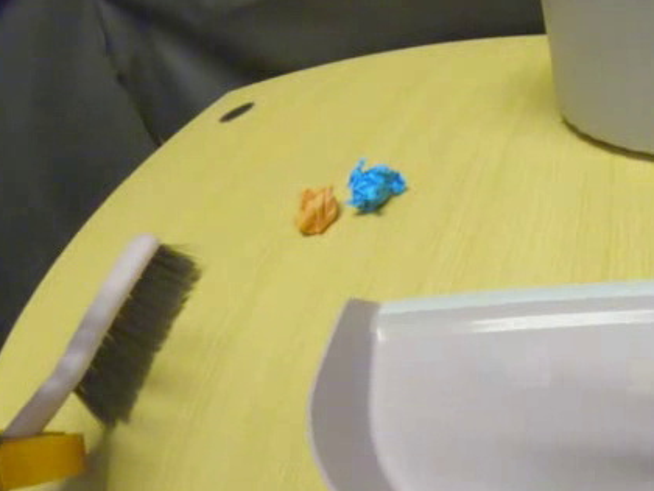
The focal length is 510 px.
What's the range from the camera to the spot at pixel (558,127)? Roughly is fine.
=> 37 cm
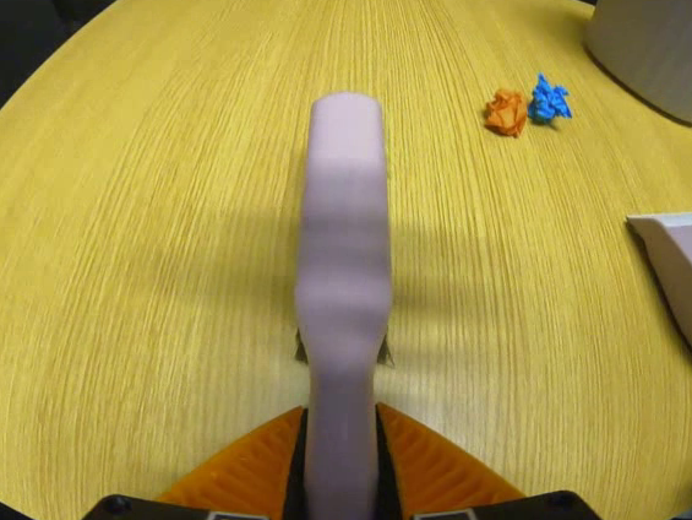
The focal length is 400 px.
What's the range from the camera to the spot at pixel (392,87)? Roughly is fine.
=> 24 cm
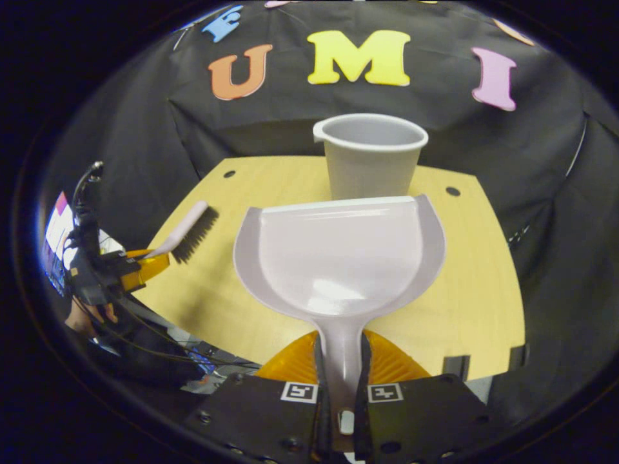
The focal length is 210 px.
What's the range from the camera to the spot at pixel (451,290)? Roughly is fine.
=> 36 cm
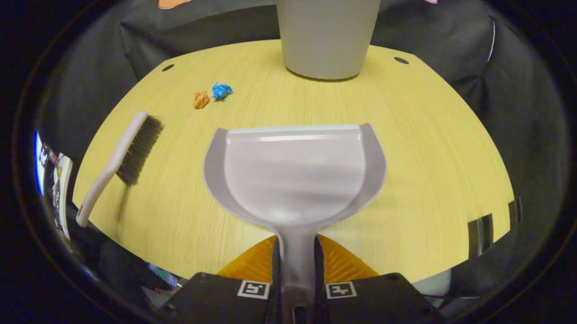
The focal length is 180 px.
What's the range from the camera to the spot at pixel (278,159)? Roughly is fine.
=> 21 cm
